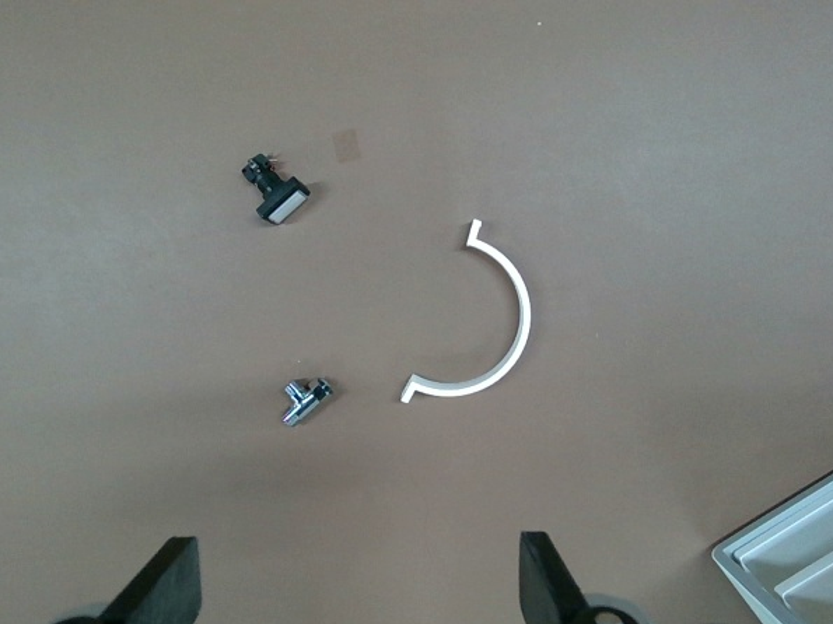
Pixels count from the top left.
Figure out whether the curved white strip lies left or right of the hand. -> right
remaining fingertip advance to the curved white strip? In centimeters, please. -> 38.8
